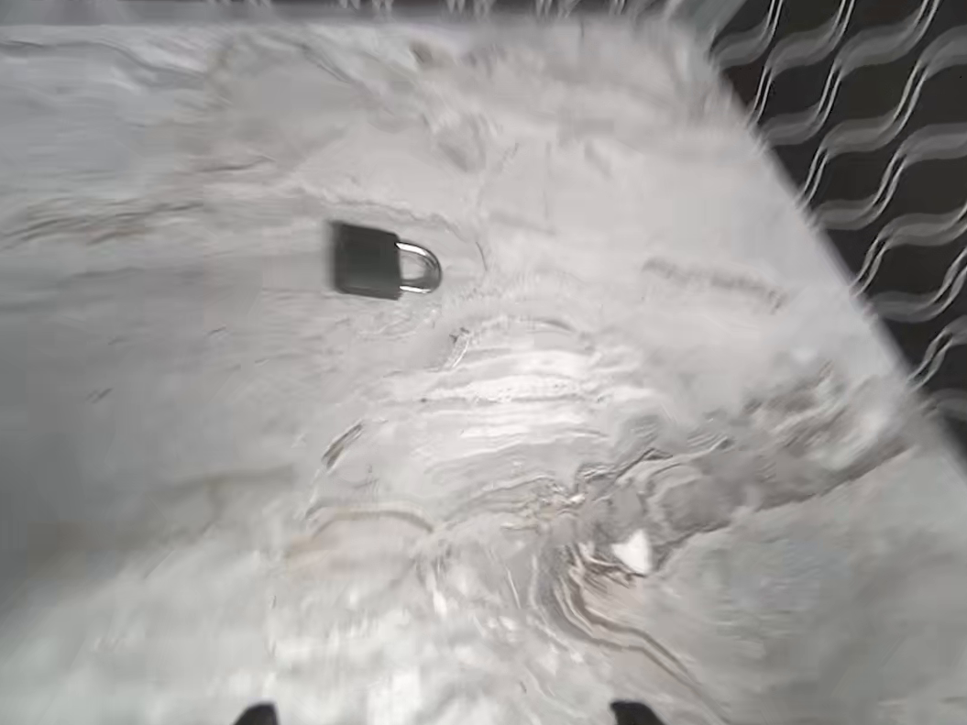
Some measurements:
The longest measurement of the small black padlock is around two inches.
